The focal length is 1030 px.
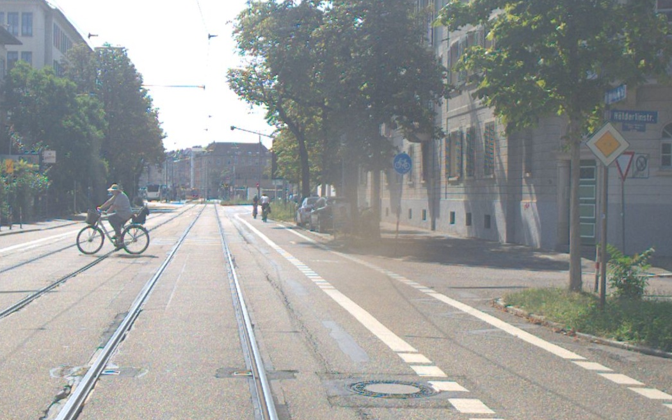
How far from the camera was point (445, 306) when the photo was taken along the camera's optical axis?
15089 mm

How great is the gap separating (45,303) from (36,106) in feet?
213

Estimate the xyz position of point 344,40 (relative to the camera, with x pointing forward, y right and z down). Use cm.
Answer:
(3396, 27, -528)

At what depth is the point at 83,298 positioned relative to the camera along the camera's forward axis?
584 inches

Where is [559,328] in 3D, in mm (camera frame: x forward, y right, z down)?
(13094, 2763, 1394)

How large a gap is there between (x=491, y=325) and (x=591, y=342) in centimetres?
140

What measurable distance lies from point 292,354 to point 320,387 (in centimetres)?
182

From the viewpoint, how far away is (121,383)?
27.4 feet

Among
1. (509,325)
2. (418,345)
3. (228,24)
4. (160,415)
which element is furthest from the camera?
(228,24)

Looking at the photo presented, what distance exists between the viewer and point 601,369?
32.9 feet

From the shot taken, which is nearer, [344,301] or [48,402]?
[48,402]

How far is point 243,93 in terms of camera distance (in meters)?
56.4

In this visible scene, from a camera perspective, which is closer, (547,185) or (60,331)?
(60,331)

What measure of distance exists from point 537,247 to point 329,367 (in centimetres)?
2255

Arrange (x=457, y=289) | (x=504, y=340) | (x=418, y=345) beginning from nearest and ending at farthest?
(x=418, y=345)
(x=504, y=340)
(x=457, y=289)

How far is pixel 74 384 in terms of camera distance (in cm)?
835

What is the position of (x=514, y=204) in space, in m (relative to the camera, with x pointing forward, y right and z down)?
(33.49, 5.66, -0.17)

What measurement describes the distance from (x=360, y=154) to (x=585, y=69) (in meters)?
18.1

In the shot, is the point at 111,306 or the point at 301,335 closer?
the point at 301,335

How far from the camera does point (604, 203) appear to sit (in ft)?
95.1

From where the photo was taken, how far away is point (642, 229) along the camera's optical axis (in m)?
28.5

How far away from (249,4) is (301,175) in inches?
938

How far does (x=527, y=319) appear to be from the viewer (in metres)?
14.0
